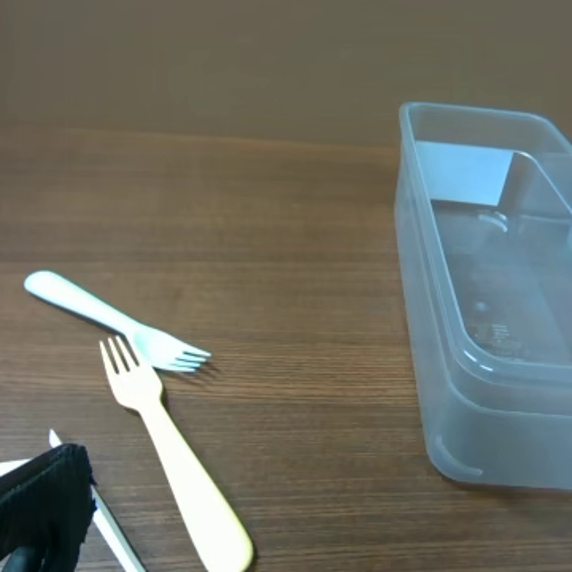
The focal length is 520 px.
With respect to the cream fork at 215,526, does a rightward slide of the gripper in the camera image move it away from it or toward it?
Away from it
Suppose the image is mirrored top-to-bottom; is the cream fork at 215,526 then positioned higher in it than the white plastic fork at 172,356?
Yes
